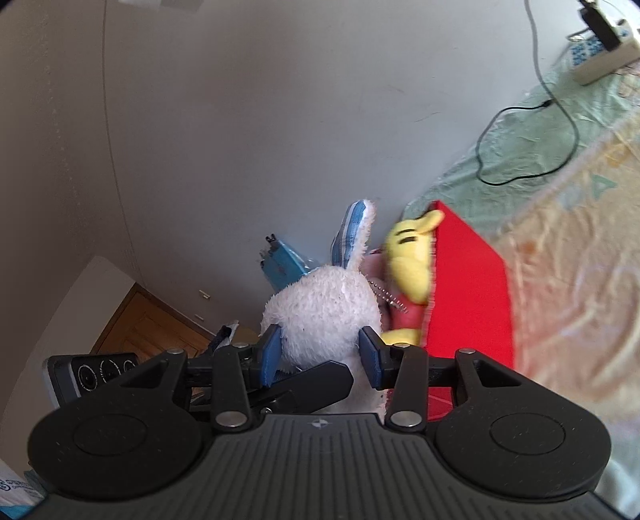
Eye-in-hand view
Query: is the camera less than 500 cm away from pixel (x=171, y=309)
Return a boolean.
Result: True
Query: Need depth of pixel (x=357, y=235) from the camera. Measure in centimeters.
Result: Around 16 cm.
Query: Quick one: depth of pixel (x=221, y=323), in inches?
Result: It's 87 in away.
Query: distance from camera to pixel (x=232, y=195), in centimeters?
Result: Its depth is about 103 cm.
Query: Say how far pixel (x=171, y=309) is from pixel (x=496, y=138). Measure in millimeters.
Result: That's roughly 2814 mm.
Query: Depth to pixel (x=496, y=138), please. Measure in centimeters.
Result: It's 49 cm away.
